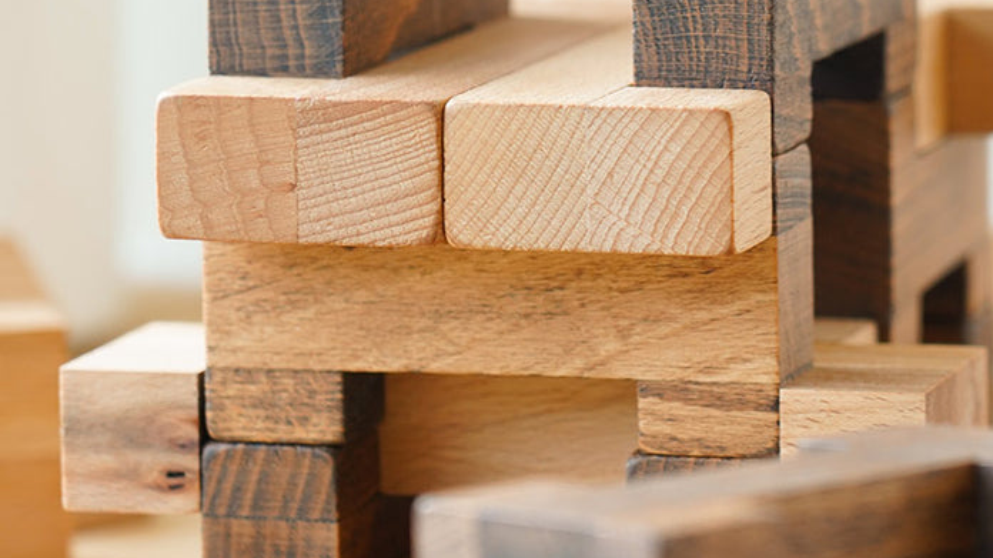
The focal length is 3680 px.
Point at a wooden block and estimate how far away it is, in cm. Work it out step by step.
Location: (500, 311)
Endpoints: (206, 306), (808, 326)
Apparent size = √((808 - 206)² + (326 - 306)²) = 602 px
Real size ≈ 7.3 cm
Depth = focal length × real size / apparent size = 3680 × 7.3 / 602 = 44.6 cm
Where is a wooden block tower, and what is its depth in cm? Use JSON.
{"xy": [514, 214], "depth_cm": 42.9}
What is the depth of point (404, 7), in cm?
47.3
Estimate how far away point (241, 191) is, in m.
0.436
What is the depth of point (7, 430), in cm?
53.6
